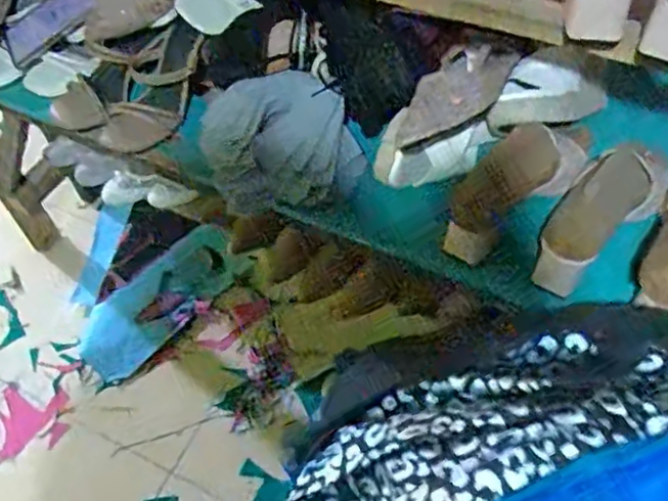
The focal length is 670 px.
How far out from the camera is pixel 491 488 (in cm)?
52.8

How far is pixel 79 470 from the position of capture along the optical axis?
4.261 ft

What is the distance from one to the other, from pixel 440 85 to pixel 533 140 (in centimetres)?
11.7

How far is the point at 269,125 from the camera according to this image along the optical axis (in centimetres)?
81.1

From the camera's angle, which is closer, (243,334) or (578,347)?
(578,347)

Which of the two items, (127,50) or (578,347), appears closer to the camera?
(578,347)

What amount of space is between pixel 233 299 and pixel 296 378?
0.789ft

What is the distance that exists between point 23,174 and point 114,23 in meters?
0.688

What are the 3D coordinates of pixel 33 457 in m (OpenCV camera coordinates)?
(-0.596, 0.411, 1.323)

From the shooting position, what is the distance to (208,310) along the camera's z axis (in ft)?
4.815

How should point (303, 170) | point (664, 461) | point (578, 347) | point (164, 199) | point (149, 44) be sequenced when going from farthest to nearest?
point (164, 199) > point (149, 44) > point (303, 170) > point (578, 347) > point (664, 461)

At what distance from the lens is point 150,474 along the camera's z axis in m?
1.293

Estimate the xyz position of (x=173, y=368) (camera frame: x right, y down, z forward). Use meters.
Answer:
(-0.340, 0.250, 1.414)

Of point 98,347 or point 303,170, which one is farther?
point 98,347

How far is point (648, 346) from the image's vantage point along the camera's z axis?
0.671 m

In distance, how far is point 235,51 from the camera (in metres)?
0.913

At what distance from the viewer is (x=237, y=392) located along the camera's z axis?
1.368 m

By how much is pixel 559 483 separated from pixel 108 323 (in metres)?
1.148

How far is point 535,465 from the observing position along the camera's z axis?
531 millimetres

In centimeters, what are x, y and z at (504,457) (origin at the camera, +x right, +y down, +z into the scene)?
(13.9, 16.8, 54.2)

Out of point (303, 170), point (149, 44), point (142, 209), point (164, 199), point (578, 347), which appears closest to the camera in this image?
point (578, 347)

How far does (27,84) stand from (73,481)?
75.8 centimetres

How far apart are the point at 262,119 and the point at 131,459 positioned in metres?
0.817
